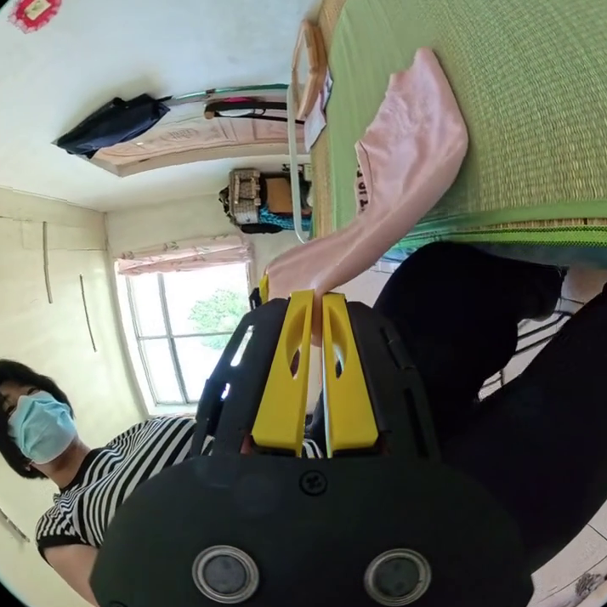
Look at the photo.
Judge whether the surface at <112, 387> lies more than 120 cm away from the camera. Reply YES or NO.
YES

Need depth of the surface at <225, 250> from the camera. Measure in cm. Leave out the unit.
289.8

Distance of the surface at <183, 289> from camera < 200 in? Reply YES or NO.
YES

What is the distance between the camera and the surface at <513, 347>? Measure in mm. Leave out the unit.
261

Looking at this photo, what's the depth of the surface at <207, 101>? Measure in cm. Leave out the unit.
100.0

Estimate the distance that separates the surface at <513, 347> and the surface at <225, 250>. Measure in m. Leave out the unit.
3.032

